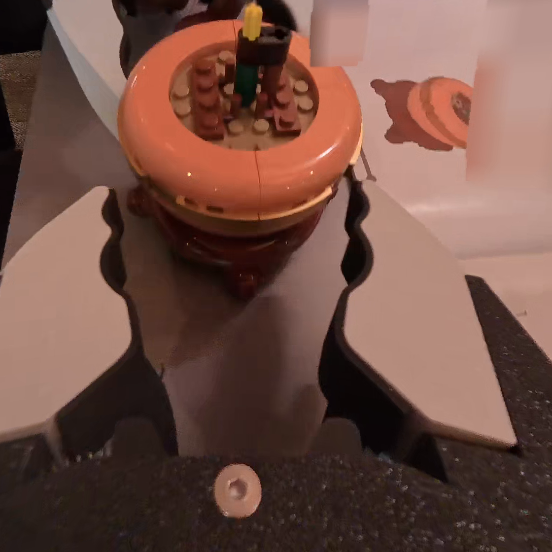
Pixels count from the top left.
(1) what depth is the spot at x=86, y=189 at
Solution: Estimated at 17.9 centimeters.
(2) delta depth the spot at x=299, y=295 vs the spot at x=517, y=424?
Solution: My estimate is 10.8 centimeters.
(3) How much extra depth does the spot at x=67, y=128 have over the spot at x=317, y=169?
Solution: by 7.5 centimeters
